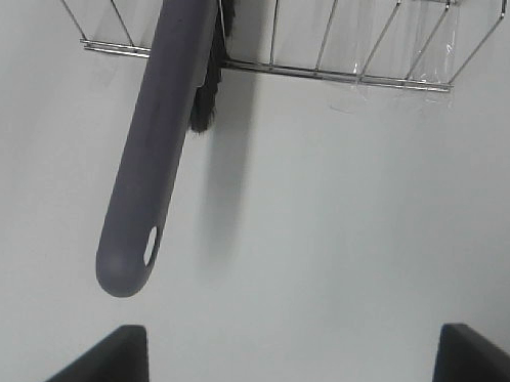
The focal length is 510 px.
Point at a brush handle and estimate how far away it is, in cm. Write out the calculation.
Location: (158, 164)
Endpoints: (126, 138), (182, 152)
Span in the image = √((182 − 126)² + (152 − 138)²) = 58 px
True span ≈ 3.0 cm
Depth = focal length × true span ÷ span in the image = 510 × 3.0 ÷ 58 = 26.4 cm
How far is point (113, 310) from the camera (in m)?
0.393
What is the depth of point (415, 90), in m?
0.424
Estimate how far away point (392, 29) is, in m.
0.429
